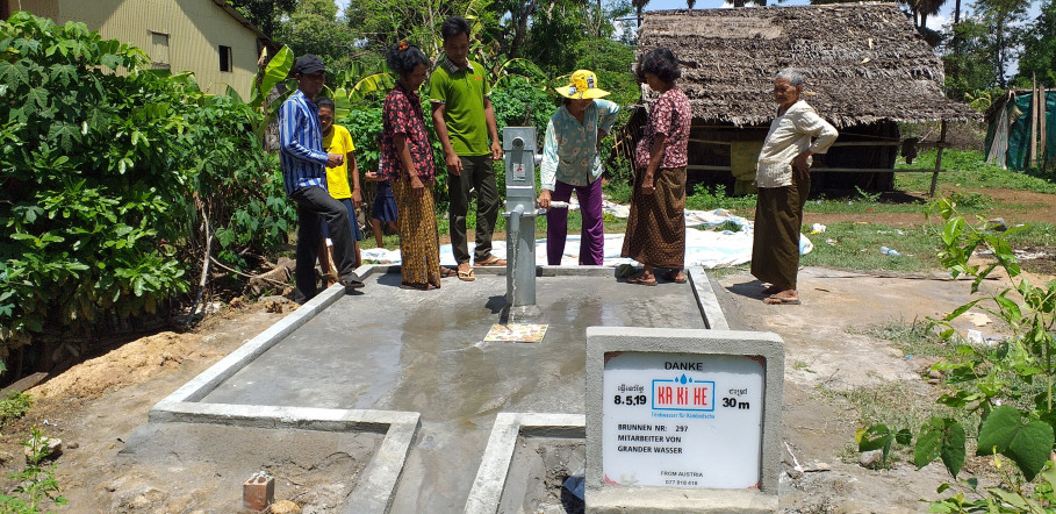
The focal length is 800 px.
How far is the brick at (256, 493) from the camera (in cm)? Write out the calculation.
Edge pixels: (261, 470), (261, 512)
True size ≈ 15.9 cm
Size in pixels = 512 − 470 = 42 px
Depth = focal length × true size / size in pixels = 800 × 15.9 / 42 = 302.9 cm
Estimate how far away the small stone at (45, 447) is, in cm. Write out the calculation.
Edge pixels: (24, 451), (62, 445)
True size ≈ 18.1 cm
Size in pixels = √((62 − 24)² + (451 − 445)²) = 38 px
Depth = focal length × true size / size in pixels = 800 × 18.1 / 38 = 381.1 cm
